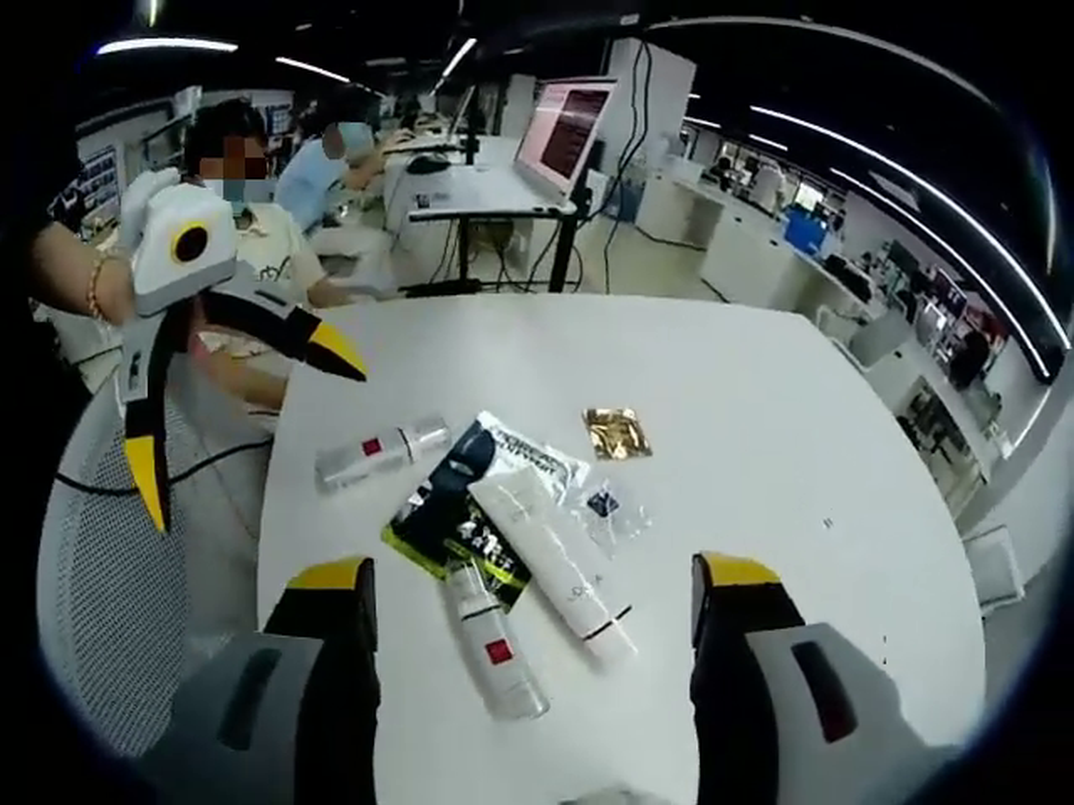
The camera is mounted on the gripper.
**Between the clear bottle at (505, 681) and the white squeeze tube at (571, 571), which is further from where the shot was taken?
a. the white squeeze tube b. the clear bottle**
a. the white squeeze tube

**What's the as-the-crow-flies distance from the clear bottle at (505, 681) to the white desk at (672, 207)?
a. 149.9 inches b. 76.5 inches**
a. 149.9 inches

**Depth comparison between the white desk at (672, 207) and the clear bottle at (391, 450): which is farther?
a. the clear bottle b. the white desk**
b. the white desk

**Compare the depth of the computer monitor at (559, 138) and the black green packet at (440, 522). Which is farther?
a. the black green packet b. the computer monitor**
b. the computer monitor

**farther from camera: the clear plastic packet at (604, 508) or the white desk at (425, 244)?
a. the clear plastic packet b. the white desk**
b. the white desk

